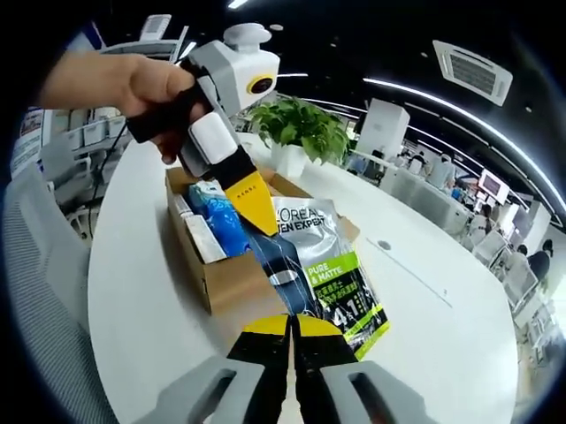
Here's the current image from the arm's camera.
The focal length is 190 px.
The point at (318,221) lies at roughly 17 centimeters from the camera.
